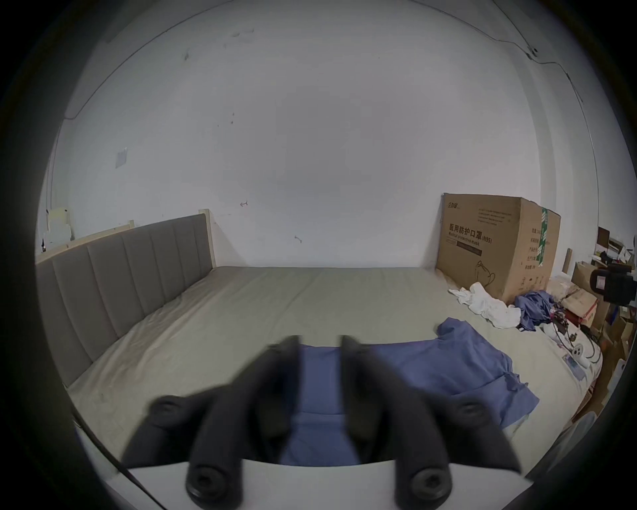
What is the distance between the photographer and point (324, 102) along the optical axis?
0.880 metres

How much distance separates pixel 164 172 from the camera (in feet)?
3.284

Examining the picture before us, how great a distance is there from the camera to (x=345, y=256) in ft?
3.777

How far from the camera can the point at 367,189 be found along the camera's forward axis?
103.1cm

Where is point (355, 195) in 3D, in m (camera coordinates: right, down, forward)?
(0.211, -0.351, 1.045)

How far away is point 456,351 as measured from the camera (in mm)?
416

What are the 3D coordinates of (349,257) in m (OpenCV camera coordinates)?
(0.188, 0.013, 1.152)

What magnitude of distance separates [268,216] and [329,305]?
2.193ft

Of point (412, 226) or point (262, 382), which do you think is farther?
point (412, 226)

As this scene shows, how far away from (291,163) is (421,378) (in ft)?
3.722

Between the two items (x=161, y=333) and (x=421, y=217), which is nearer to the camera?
(x=161, y=333)

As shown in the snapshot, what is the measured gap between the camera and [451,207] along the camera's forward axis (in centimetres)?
94.5

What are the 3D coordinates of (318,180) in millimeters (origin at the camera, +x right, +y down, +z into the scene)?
(-3, -431, 1027)

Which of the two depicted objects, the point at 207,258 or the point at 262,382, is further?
the point at 207,258

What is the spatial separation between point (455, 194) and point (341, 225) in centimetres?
72.7

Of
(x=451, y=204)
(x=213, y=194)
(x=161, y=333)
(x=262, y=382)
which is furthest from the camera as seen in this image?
(x=213, y=194)

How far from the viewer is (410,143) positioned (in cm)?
93.0

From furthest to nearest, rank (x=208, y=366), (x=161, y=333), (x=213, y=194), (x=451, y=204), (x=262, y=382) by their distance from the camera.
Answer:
1. (x=213, y=194)
2. (x=451, y=204)
3. (x=161, y=333)
4. (x=208, y=366)
5. (x=262, y=382)

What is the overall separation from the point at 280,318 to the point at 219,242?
0.801 m

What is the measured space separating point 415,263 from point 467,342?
783 millimetres

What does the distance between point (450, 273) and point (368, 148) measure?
0.892 m

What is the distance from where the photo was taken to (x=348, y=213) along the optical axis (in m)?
1.076

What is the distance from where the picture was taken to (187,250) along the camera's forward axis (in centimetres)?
85.3
